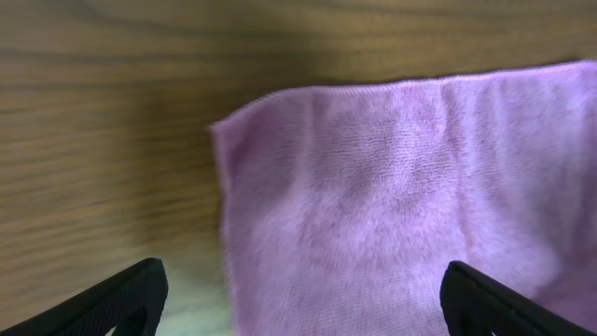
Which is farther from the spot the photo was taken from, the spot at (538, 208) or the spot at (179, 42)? The spot at (538, 208).
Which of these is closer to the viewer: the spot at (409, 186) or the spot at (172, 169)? The spot at (172, 169).
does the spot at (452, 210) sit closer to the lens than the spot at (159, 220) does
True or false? False.
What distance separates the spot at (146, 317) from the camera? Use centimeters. 8.6 cm.
